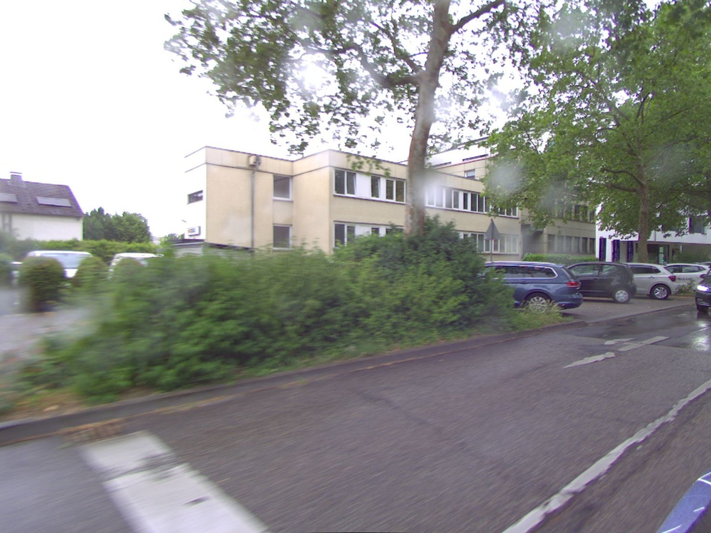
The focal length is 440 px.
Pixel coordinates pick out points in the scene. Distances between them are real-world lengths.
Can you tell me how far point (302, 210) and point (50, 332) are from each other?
2081cm

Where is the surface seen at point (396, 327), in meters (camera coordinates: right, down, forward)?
(0.72, 1.02, 7.65)

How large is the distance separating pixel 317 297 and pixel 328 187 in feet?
56.0

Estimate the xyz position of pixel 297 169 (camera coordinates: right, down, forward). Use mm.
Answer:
(-3365, -5419, 25485)

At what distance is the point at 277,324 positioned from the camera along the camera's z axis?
6222 mm

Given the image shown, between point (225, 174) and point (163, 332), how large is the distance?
63.0 feet

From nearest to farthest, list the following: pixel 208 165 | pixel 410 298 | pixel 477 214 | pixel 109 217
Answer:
pixel 410 298 < pixel 208 165 < pixel 477 214 < pixel 109 217

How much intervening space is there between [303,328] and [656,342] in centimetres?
635

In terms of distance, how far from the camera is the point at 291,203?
84.8 feet

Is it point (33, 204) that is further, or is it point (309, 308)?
point (33, 204)

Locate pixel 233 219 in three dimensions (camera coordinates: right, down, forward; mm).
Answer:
(-6493, -2411, 23524)

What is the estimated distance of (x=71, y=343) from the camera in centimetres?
531

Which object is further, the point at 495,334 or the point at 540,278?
the point at 540,278

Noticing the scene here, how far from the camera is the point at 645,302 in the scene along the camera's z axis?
15.9 m

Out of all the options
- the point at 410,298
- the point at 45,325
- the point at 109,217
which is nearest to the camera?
the point at 45,325

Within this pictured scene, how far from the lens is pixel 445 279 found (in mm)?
8516

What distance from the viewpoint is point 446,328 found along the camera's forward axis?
825 cm

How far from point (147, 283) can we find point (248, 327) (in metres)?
1.45

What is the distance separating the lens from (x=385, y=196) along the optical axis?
1012 inches

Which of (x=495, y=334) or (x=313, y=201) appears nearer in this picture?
(x=495, y=334)

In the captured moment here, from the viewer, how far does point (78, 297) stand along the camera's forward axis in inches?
230

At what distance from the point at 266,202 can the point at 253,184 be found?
1212 mm

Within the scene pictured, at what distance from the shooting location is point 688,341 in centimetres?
800
